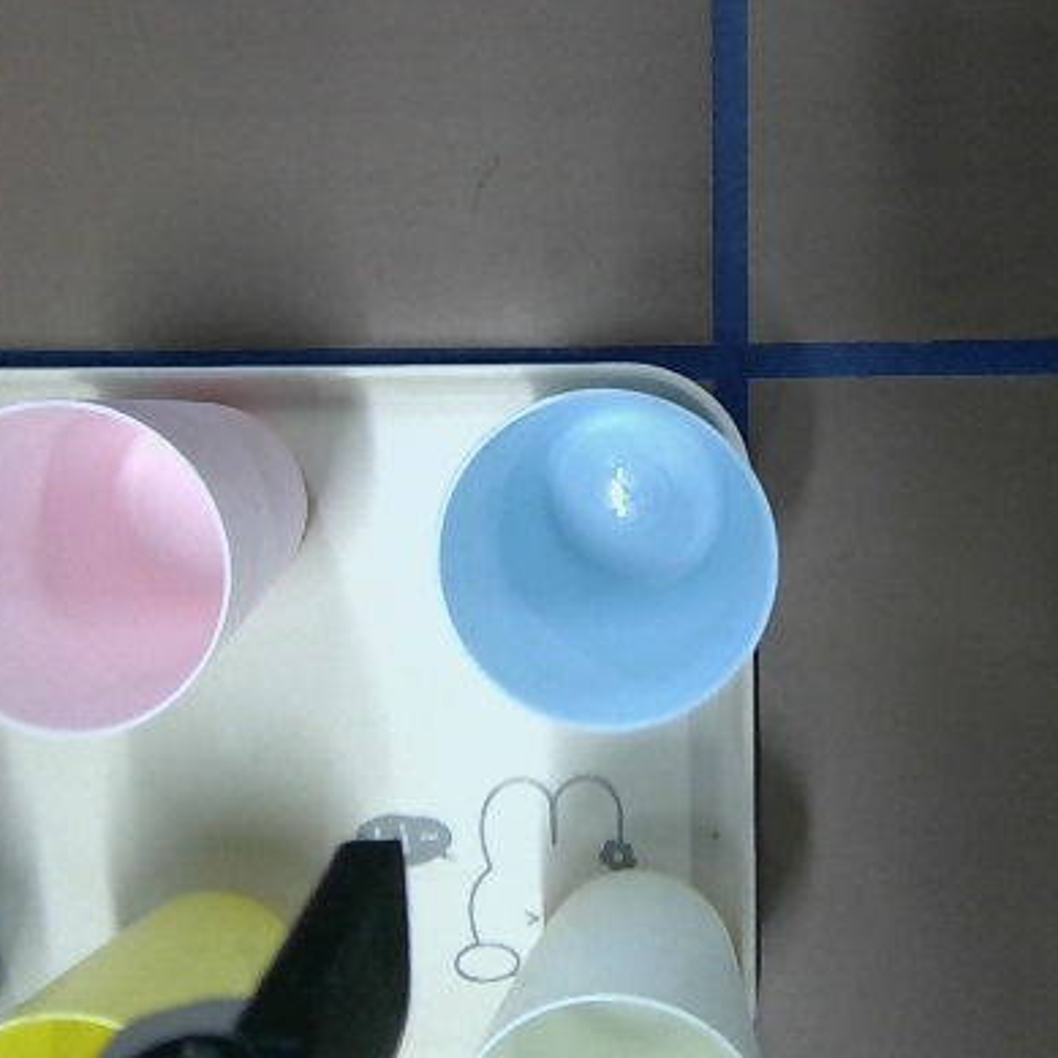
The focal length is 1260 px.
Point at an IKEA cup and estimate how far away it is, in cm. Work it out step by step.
Position in the image: (85, 542)
Endpoints: (101, 403), (101, 730)
Span in the image = 730 − 403 = 327 px
Actual span ≈ 8.1 cm
Distance = focal length × actual span / span in the image = 1260 × 8.1 / 327 = 31.2 cm
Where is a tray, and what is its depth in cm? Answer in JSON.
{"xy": [346, 716], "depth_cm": 37.1}
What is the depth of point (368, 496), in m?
0.363
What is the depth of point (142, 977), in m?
0.313
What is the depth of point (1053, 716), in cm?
36.9
